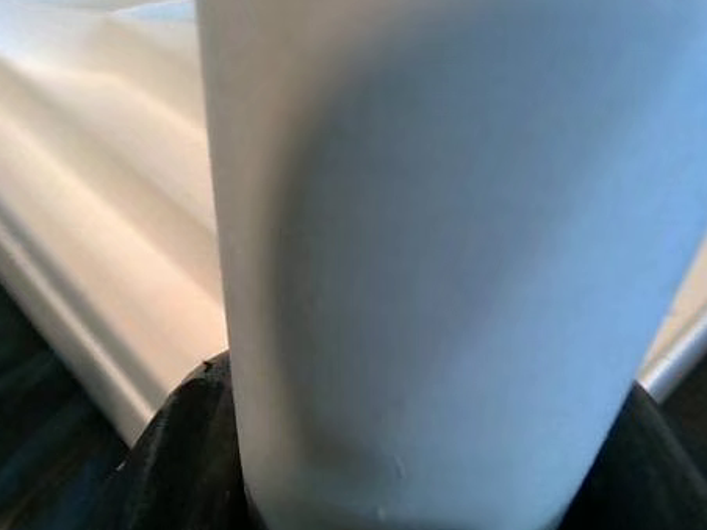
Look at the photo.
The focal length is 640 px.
Q1. the camera and the point at (602, 388) less than 10 centimeters apart?
(A) Yes
(B) No
A1. (A)

Q2. What's the camera depth reading for the point at (338, 13)?
(A) 1 centimeter
(B) 2 centimeters
(C) 5 centimeters
A2. (C)

Q3. What distance separates the point at (272, 472) from the camera?
(A) 3 centimeters
(B) 6 centimeters
A3. (B)

Q4. What is the depth value of the point at (241, 436)?
(A) 12 centimeters
(B) 24 centimeters
(C) 48 centimeters
(D) 6 centimeters
A4. (D)

